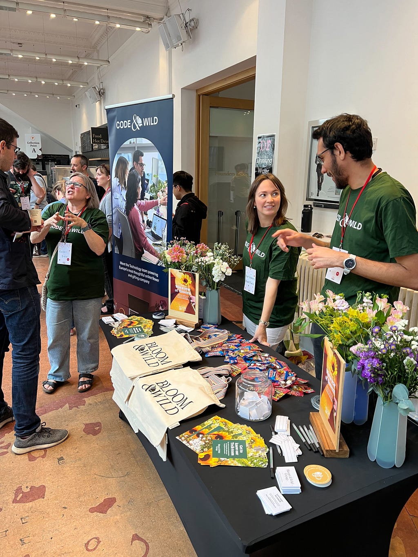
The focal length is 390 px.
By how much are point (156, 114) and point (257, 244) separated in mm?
1447

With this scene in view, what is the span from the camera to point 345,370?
122 centimetres

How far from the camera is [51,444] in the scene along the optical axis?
7.47ft

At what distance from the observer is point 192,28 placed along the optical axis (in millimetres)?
5184

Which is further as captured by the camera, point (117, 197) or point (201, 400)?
point (117, 197)

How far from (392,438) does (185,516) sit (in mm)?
944

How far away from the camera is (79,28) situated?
8125mm

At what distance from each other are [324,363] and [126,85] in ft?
27.0

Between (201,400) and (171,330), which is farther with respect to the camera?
(171,330)

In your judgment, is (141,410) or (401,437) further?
(141,410)

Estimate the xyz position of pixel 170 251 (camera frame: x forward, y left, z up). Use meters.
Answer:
(2.24, 0.22, 0.16)

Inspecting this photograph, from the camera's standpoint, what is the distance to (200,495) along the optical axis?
133 centimetres

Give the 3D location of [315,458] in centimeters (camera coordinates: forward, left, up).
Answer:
(119, -33, -55)

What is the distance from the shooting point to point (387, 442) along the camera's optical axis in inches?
44.5

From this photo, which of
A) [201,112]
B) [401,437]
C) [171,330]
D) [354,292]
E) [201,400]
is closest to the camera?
[401,437]

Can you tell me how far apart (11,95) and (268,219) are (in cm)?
1388

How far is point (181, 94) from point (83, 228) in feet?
13.0

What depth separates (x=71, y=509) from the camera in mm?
1841

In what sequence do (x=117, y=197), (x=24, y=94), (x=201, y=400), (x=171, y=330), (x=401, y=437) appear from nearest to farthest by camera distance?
(x=401, y=437)
(x=201, y=400)
(x=171, y=330)
(x=117, y=197)
(x=24, y=94)

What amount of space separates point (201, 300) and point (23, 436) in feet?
4.23

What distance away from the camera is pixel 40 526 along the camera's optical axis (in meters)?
1.75

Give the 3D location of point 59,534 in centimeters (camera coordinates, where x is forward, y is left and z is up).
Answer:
(171, 66, -113)

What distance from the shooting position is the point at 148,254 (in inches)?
129
